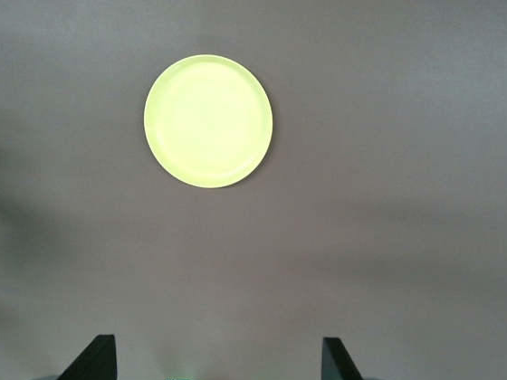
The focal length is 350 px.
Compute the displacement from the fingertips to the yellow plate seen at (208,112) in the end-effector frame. 1.6 inches left; 6.8 inches up; 14.4 inches forward.
